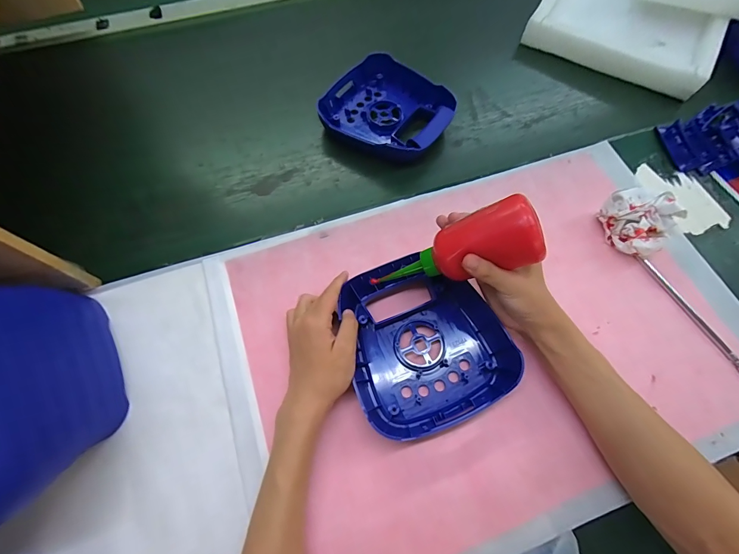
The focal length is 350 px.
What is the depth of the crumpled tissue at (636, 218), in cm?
43.1
